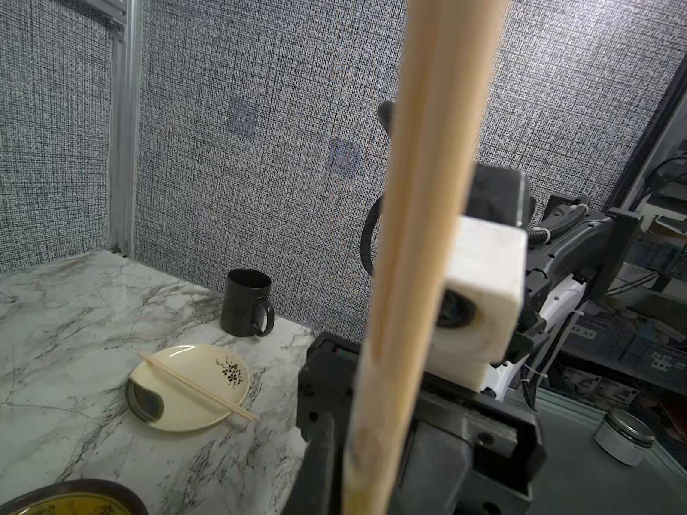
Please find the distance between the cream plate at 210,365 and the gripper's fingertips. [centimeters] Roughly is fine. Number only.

40

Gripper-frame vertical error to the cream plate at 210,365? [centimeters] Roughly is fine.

down: 24

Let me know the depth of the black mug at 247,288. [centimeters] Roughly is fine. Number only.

49

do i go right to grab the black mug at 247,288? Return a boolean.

false

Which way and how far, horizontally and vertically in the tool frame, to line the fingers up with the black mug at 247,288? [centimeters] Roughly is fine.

left: 16 and down: 17

